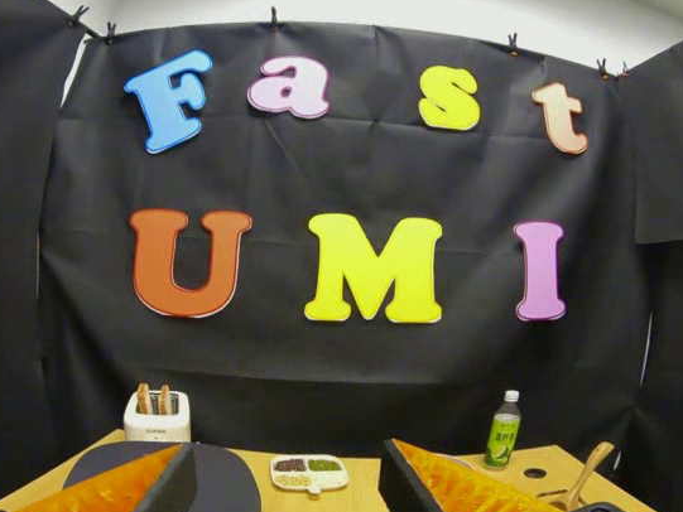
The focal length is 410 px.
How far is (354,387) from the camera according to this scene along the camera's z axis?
0.915 m

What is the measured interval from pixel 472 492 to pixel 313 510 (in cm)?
60.5

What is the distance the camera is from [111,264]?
89.3cm

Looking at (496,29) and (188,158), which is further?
(496,29)

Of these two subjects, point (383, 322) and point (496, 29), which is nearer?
point (383, 322)

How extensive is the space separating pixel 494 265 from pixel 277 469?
72.8 cm

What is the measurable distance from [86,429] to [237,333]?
1.840 ft

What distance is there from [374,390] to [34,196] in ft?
3.384

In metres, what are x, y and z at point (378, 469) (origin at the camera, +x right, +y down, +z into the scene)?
(0.086, 0.497, 0.722)

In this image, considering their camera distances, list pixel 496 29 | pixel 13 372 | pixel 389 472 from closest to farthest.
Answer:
pixel 389 472 → pixel 13 372 → pixel 496 29

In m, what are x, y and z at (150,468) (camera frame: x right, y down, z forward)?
(-0.064, 0.083, 0.109)

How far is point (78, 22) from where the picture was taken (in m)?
0.819

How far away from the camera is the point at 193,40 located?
3.210 ft

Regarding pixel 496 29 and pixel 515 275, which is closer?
pixel 515 275

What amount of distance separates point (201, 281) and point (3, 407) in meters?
0.651

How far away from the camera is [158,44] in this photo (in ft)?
3.177

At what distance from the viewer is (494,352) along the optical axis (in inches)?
36.90

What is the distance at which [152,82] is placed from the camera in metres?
0.946

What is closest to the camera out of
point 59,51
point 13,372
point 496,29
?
point 13,372

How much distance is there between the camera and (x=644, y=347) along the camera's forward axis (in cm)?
83.9

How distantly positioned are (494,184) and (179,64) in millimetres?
935

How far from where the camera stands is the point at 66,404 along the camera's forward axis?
32.96 inches

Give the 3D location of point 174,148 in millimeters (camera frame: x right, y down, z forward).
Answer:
(-424, -324, 948)
